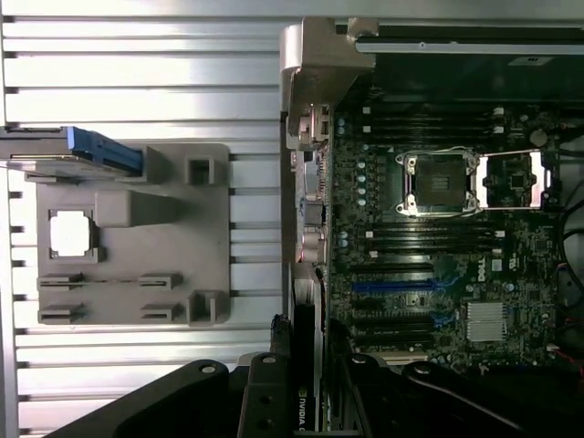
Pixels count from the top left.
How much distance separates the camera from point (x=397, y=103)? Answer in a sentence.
From the viewpoint of this photo, point (x=397, y=103) is 40 centimeters away.

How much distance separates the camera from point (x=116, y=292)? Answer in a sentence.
From the viewpoint of this photo, point (x=116, y=292) is 41 centimeters away.

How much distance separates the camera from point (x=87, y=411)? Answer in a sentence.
From the viewpoint of this photo, point (x=87, y=411) is 42 centimeters away.

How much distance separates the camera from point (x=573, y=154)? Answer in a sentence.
From the viewpoint of this photo, point (x=573, y=154) is 42 centimeters away.

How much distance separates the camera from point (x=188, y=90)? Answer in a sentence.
From the viewpoint of this photo, point (x=188, y=90) is 42 centimeters away.

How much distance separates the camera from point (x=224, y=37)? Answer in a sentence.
From the viewpoint of this photo, point (x=224, y=37) is 41 centimeters away.

